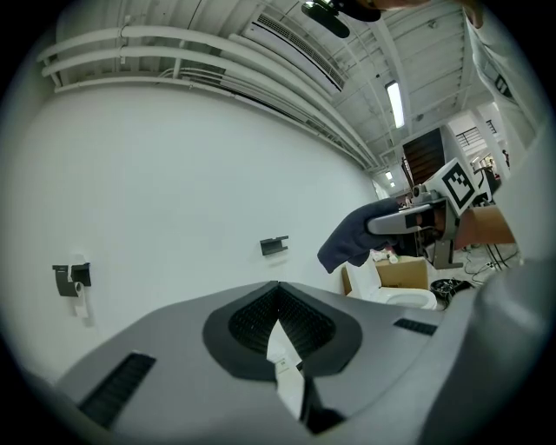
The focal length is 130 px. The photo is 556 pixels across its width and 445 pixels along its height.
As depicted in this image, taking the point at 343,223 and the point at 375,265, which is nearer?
the point at 343,223

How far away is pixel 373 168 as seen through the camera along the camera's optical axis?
3.24 m

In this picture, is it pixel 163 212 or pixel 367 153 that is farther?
pixel 367 153

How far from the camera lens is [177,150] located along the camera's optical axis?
64.0cm

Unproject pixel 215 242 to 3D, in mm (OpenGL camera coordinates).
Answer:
(-324, -128, -659)

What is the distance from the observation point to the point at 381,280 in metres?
0.92

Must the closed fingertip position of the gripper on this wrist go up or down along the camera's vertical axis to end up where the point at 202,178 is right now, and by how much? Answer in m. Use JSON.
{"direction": "up", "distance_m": 0.294}

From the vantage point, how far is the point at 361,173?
313.1 centimetres

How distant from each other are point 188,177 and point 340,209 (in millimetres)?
1640

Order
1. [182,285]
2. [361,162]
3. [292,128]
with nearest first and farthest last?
[182,285]
[292,128]
[361,162]

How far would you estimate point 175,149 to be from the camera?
634 millimetres

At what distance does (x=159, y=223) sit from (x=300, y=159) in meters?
1.38

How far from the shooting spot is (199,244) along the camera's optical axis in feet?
1.99

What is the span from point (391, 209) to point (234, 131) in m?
1.18

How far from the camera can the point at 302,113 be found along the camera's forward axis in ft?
4.69

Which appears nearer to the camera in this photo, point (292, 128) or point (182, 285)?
point (182, 285)

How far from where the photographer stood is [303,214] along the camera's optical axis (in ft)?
3.74

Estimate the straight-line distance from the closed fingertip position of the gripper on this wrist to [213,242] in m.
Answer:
0.65

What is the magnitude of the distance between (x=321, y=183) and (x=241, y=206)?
42.78 inches

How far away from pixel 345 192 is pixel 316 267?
54.83 inches

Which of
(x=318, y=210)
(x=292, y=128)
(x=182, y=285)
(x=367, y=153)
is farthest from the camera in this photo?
(x=367, y=153)

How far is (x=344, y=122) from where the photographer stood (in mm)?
1539

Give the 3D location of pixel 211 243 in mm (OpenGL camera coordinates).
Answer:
(-342, -131, -645)

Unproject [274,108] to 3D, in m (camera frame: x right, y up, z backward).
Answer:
(-0.019, 1.364, -1.331)

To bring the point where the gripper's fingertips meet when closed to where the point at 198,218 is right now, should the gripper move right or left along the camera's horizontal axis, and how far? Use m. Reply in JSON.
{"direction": "left", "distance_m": 0.422}

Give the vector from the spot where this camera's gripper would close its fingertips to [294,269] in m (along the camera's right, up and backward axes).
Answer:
(0.119, -0.315, -0.799)

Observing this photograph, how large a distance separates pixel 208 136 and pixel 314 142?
154.5 cm
